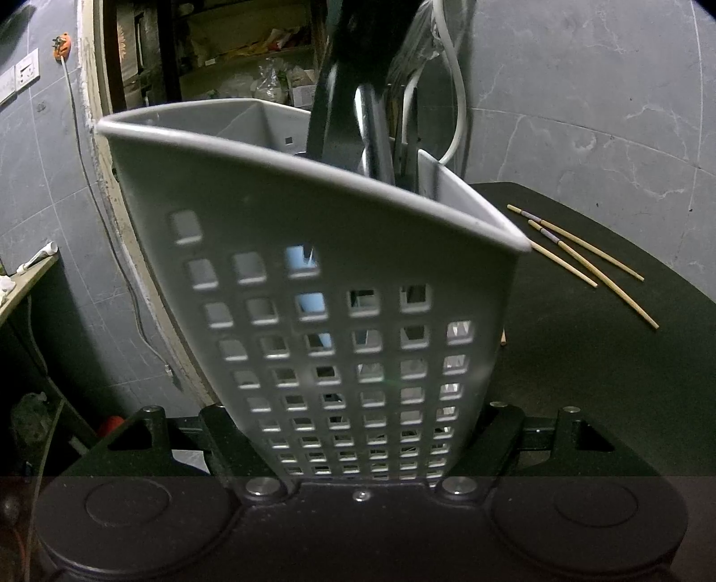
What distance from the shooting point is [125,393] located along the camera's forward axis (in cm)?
87.5

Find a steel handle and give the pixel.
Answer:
(374, 134)

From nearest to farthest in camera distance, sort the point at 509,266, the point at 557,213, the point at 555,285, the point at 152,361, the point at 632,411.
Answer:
the point at 509,266 < the point at 632,411 < the point at 555,285 < the point at 557,213 < the point at 152,361

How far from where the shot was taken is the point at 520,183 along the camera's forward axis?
57.4cm

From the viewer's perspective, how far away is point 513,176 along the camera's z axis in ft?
1.92

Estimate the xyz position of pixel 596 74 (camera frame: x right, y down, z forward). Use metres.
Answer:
(0.339, -0.339, 0.299)

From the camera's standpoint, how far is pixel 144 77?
3.149 ft

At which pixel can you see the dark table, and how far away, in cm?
[582, 381], 19.0 cm

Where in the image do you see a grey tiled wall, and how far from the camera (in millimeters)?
(604, 90), 300 millimeters

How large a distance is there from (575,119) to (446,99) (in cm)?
33.7

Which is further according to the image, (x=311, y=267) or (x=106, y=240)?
(x=106, y=240)

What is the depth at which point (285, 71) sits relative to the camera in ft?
5.01

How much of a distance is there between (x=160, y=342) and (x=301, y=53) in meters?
1.71

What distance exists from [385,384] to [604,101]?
52.4 centimetres

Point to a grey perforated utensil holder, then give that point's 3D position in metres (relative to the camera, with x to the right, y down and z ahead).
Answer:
[340, 278], at (-0.003, -0.005, 0.053)

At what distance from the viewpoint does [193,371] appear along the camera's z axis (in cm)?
92.6

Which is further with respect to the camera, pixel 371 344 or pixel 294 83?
pixel 294 83

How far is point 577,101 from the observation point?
0.36 meters

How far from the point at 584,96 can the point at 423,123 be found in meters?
0.44

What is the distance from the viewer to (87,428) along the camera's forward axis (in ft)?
2.47

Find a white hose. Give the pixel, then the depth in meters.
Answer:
(459, 88), 0.575 meters

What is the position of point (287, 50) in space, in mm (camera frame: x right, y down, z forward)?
(-420, -1447, 1422)
